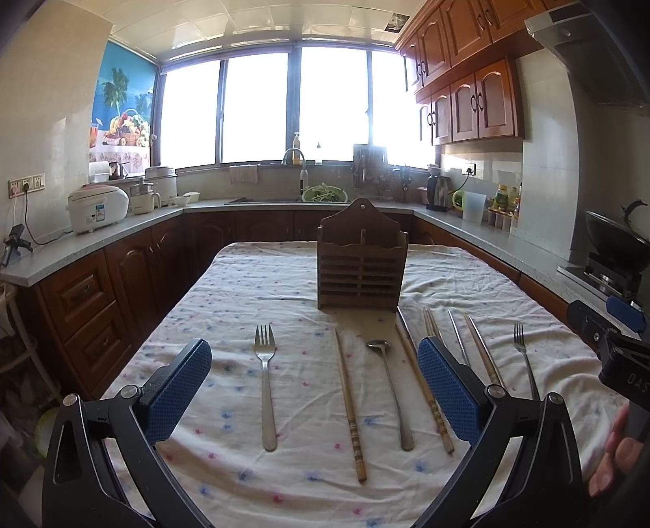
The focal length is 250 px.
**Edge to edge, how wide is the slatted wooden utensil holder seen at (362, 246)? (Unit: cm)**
14.4

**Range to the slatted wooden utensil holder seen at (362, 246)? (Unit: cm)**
38.3

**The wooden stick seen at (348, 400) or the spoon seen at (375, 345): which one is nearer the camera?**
wooden stick

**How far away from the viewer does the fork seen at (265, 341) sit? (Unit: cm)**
33.2

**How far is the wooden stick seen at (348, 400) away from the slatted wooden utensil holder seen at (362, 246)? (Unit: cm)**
22.9

